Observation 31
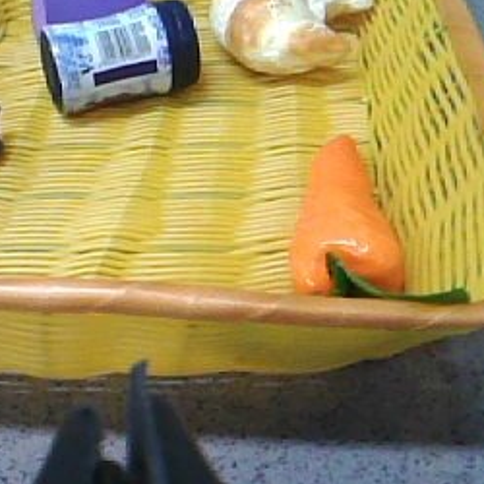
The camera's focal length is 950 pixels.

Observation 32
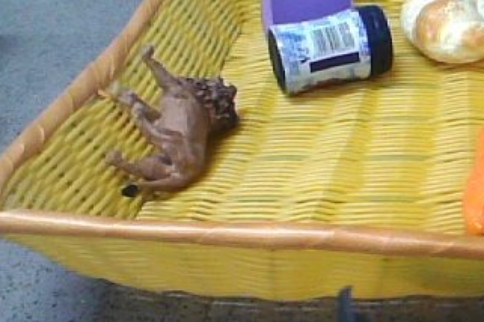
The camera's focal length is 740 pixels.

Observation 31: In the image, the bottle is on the left.
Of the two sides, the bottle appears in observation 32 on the right.
